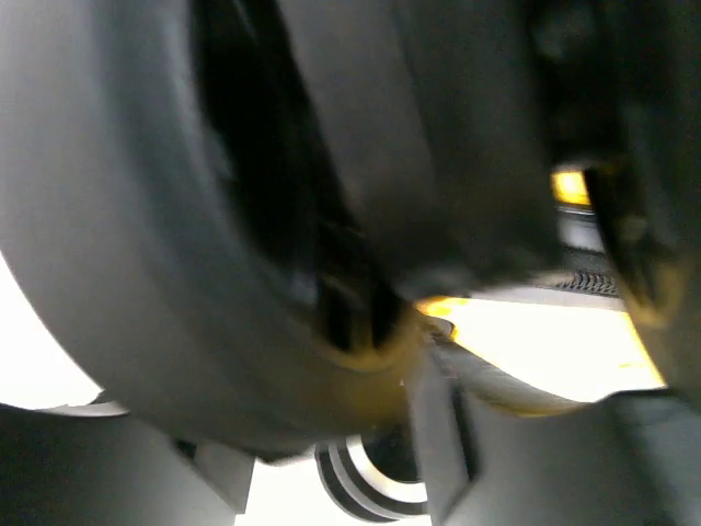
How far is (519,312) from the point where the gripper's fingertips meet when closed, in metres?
0.13

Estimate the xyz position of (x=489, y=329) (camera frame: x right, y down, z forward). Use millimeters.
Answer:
(72, 32, 226)

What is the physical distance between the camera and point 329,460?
0.18m

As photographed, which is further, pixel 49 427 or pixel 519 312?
pixel 519 312

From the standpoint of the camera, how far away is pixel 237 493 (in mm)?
94

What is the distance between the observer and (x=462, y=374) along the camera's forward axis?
3.28 inches

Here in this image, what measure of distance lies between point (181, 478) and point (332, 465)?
0.13 meters

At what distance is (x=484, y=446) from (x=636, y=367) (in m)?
0.22

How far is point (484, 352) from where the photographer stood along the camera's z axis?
22.0cm

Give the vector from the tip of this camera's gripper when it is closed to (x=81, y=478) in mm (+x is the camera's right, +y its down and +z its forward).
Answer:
(-24, 7, -102)

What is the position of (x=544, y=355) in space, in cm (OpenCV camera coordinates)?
(9.9, 4.5, 21.9)

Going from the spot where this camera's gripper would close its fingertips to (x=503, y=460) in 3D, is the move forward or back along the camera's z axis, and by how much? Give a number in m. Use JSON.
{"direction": "back", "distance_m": 0.098}

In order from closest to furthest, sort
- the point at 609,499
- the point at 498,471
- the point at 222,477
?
the point at 609,499 < the point at 498,471 < the point at 222,477

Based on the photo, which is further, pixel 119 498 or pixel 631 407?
pixel 119 498

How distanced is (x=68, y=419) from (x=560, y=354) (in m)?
0.23

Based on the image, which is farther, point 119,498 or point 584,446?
point 119,498

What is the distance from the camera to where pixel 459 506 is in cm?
7.0

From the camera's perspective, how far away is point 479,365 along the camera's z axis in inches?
3.58

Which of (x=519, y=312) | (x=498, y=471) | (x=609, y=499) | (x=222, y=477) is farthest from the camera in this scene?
(x=519, y=312)

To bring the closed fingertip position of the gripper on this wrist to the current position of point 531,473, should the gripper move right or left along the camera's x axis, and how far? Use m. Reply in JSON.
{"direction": "right", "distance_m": 0.025}

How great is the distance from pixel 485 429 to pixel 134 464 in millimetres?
45

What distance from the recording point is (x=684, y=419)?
1.26 inches

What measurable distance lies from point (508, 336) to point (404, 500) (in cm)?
9.8

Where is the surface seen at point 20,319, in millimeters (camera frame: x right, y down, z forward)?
(-170, 26, 217)

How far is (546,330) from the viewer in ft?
0.74

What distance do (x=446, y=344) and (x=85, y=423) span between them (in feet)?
0.26

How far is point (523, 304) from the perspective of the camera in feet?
0.77
